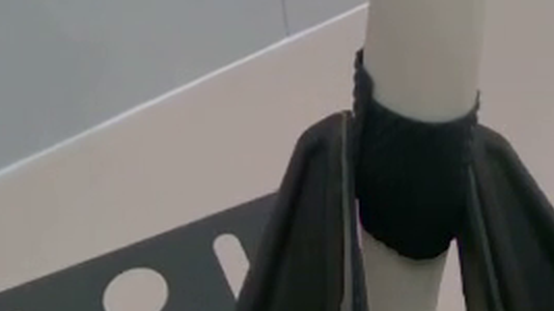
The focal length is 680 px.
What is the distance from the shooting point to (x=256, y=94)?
54.9 centimetres

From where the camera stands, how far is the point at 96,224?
0.46 meters

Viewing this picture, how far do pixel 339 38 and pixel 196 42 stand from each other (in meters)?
0.13

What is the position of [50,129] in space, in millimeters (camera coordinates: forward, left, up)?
(519, 163, 18)

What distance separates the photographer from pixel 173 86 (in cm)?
55.9

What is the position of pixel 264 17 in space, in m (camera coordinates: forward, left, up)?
(0.572, 0.009, 0.114)

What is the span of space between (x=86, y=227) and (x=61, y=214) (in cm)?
2.3

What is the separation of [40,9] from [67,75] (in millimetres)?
53

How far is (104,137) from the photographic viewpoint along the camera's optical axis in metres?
0.53

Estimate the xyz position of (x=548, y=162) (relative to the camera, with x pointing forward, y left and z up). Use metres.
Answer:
(0.445, -0.184, -0.005)

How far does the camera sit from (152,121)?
1.769 ft

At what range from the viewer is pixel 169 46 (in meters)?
0.54

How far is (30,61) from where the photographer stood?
0.48m

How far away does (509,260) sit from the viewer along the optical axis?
0.267ft

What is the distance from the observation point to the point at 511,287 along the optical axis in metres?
0.08
